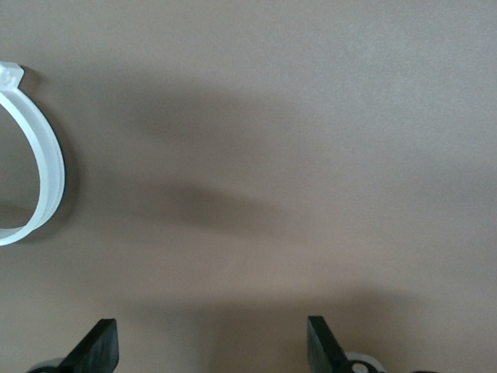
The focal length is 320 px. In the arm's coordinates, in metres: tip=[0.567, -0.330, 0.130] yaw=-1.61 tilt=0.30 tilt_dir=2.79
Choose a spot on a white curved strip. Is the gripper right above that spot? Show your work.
White curved strip: at (4, 78)
Spot straight below the gripper: (236, 216)
Gap right in the picture: about -0.179 m
Gap up in the picture: about 0.122 m
Picture right, in the arm's axes = (cos(yaw), sin(yaw)) = (cos(-1.61), sin(-1.61)) = (-0.039, -0.999)
Picture up, in the arm's axes = (-sin(yaw), cos(yaw)) = (0.999, -0.039)
Move = gap right * picture right + gap up * picture up = -0.179 * (-0.039, -0.999) + 0.122 * (0.999, -0.039) = (0.129, 0.174) m
Target = tip + move = (0.567, -0.330) + (0.129, 0.174) = (0.696, -0.156) m
Length of the move = sqrt(0.129^2 + 0.174^2) = 0.217 m
Lined up (within 0.02 m)? 0.217 >= 0.02, so no
